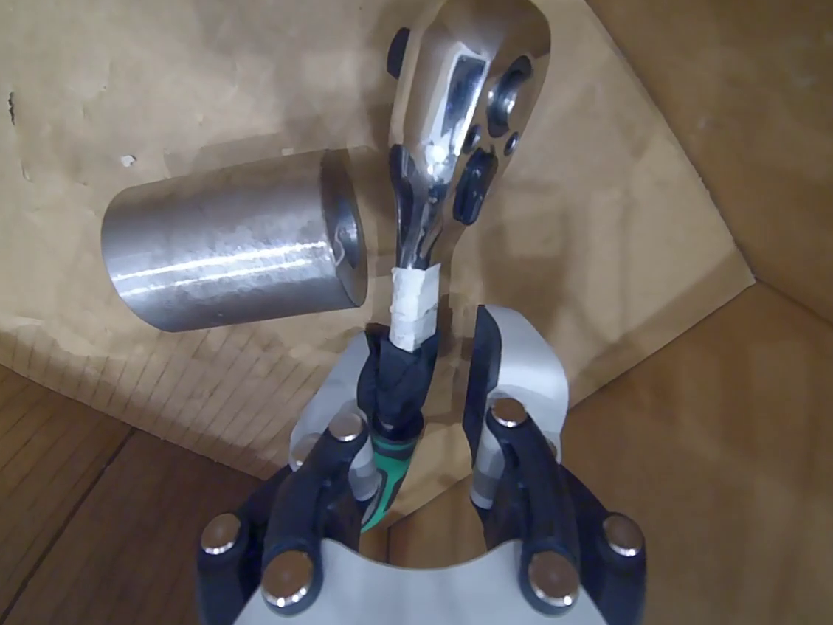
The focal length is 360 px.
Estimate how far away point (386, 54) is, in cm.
8.7
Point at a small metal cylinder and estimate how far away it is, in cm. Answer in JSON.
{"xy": [257, 241], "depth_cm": 7.7}
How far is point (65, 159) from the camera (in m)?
0.093
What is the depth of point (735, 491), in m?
0.100
